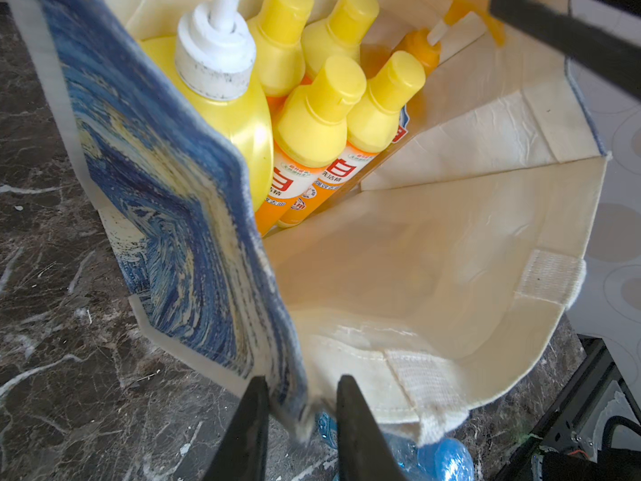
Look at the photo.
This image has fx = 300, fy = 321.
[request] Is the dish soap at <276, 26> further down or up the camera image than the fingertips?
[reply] up
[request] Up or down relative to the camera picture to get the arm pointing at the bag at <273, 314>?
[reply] up
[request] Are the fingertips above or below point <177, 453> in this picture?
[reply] above
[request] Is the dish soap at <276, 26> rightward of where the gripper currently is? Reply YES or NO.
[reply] NO
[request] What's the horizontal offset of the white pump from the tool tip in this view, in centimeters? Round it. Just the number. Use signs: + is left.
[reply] 3
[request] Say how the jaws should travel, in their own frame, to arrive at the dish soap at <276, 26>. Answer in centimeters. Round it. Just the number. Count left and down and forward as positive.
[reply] [1, -10, 14]
